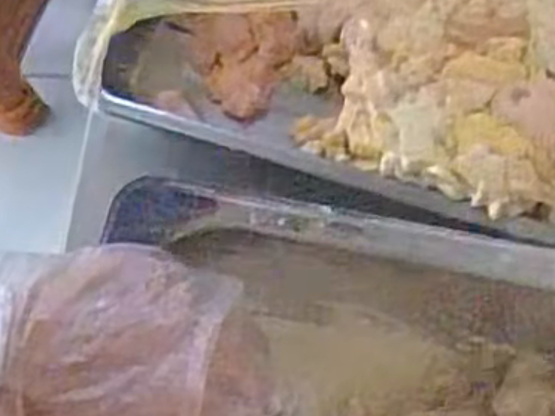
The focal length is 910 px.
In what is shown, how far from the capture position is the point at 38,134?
1480 millimetres

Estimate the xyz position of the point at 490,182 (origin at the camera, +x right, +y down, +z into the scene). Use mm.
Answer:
(110, -13, 467)

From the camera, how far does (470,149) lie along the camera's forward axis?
47.3 cm

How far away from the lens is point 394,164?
481mm

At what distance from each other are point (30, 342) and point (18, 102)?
1.158m

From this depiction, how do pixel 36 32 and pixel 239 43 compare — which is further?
pixel 36 32

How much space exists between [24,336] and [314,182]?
0.664 feet

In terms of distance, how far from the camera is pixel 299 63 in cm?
53.6

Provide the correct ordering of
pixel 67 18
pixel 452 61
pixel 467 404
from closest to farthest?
1. pixel 467 404
2. pixel 452 61
3. pixel 67 18

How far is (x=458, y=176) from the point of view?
471 mm

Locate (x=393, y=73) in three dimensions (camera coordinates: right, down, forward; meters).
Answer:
(0.064, -0.075, 0.500)

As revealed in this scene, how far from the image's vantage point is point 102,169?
52.5 centimetres

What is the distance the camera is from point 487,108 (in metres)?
0.479

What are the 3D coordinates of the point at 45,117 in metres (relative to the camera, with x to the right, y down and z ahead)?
(-0.367, -0.145, 1.457)

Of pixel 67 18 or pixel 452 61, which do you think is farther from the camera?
pixel 67 18

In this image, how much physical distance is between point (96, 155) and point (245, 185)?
91 millimetres

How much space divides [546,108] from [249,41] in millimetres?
177

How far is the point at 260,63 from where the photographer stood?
53.8 centimetres

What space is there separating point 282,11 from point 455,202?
0.155 m

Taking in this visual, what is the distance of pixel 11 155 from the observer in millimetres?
1510

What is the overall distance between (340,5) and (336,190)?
0.116 meters

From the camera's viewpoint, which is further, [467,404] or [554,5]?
[554,5]

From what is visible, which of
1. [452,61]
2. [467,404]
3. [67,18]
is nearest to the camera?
[467,404]
